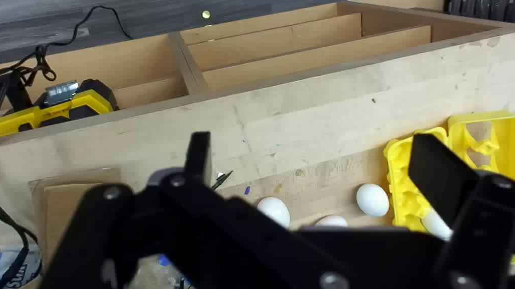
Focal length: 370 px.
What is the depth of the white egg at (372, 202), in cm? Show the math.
Physical size ~ 4.9 cm
Endpoints: (372, 184), (372, 216)
Apparent size = 216 - 184 = 32 px
Distance = focal length * physical size / apparent size = 370 * 4.9 / 32 = 56.7 cm
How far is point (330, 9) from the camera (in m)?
1.202
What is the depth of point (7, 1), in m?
1.182
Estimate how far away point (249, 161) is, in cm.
53.2
